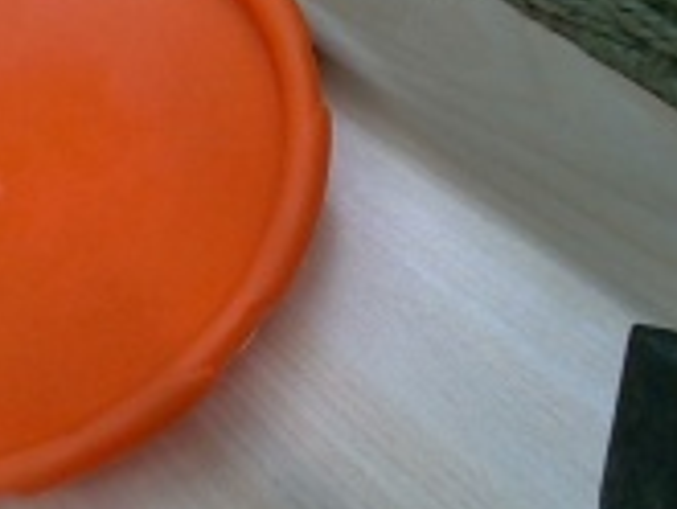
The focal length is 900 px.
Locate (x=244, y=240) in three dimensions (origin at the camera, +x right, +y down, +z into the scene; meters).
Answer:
(-0.019, -0.003, 0.173)

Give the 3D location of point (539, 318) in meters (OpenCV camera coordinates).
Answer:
(0.037, 0.012, 0.176)

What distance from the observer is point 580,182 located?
0.189 meters

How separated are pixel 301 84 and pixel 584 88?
62 millimetres

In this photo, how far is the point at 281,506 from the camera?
161 mm

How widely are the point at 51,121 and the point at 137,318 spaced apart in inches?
2.12

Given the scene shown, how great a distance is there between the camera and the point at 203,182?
0.599ft

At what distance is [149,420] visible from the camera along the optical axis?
151mm

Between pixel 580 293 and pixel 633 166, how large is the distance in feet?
0.100

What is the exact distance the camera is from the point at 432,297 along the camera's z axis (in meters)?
0.179

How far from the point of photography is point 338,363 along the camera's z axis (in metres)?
0.173

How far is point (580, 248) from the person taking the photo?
183mm

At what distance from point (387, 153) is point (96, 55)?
0.069m

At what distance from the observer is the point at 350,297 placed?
18.0cm

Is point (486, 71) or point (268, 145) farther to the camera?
point (486, 71)

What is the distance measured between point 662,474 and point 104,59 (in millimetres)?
149

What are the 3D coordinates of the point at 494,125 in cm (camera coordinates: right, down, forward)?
(3.1, -2.7, 19.7)

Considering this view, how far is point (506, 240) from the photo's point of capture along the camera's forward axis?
0.184 metres

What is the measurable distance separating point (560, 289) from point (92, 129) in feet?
0.336

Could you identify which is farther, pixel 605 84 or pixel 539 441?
pixel 605 84
